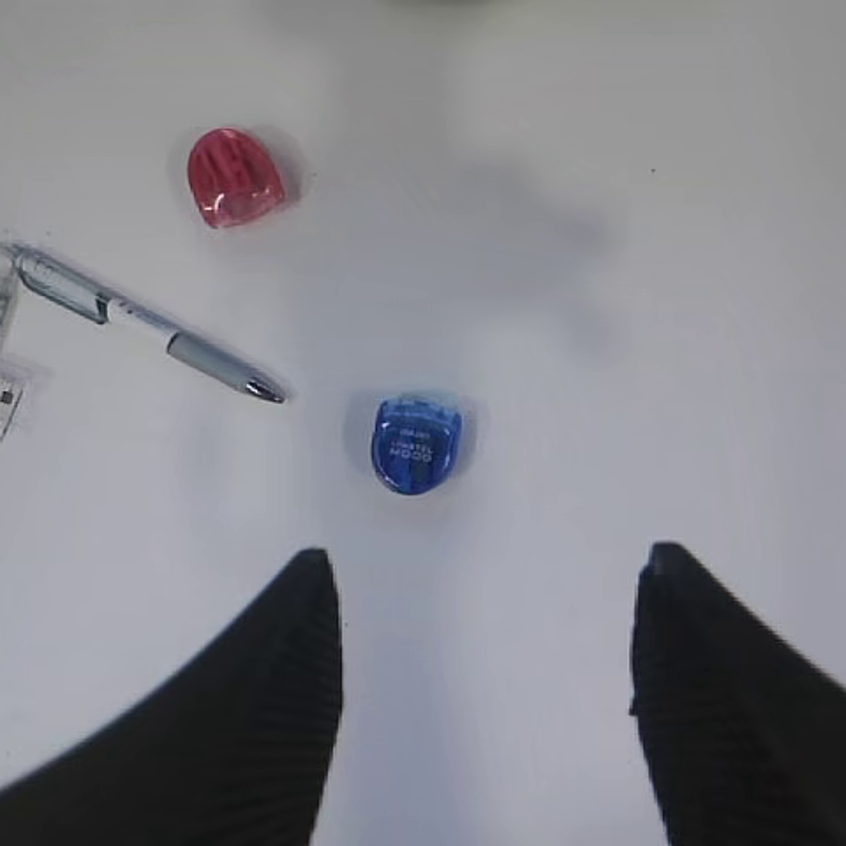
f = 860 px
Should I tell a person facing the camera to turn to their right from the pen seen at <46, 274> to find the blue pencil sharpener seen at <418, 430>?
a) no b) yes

a)

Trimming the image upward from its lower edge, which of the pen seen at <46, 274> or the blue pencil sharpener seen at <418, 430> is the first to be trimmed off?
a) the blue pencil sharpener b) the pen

a)

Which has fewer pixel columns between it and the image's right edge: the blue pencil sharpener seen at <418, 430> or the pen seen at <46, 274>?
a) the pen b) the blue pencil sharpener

b)

